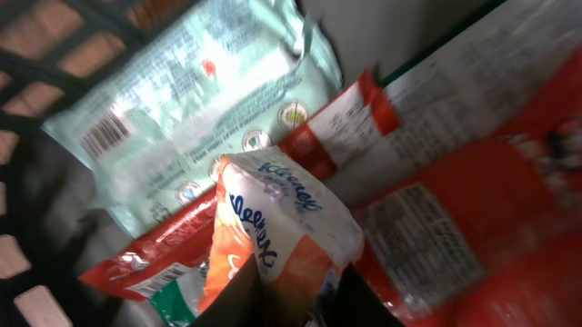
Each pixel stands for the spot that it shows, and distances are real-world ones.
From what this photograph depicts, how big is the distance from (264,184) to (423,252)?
6.6cm

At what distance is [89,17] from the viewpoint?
4.22 inches

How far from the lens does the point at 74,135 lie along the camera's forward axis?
134 millimetres

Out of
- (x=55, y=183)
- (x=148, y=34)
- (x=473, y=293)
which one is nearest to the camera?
(x=473, y=293)

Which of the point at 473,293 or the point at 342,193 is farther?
the point at 342,193

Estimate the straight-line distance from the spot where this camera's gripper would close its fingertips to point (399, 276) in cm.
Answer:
4.2

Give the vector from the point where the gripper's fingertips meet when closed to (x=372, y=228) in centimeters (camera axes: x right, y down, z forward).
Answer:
(3.1, -0.9, 1.8)

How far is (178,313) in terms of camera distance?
148 millimetres

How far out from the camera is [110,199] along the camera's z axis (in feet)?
0.437

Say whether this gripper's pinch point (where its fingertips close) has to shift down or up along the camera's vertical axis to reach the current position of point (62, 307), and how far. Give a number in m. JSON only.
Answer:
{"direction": "down", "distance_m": 0.035}

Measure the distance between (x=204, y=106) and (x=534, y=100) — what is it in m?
0.135

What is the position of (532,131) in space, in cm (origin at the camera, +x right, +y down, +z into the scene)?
(8.6, -1.2, 10.4)

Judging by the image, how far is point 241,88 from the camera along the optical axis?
0.125 m

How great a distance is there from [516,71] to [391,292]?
0.109m

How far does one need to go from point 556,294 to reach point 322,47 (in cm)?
13.0

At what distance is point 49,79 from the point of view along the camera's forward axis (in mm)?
120

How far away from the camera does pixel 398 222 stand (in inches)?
4.35

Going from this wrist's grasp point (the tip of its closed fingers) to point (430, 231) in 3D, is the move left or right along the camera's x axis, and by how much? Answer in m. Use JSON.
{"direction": "right", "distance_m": 0.051}

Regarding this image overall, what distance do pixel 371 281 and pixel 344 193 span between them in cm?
4.1

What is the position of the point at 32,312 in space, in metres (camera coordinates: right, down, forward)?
(-0.115, 0.066, 0.129)

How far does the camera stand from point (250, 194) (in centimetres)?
8.4

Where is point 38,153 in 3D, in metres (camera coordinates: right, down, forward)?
(-0.127, -0.005, 0.145)

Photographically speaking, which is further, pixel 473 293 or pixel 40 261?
pixel 40 261

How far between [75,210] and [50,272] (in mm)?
31

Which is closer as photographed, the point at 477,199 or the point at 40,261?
the point at 477,199

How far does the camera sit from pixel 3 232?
13.5cm

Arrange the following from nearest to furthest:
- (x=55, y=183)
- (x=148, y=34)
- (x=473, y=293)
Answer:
(x=473, y=293)
(x=148, y=34)
(x=55, y=183)
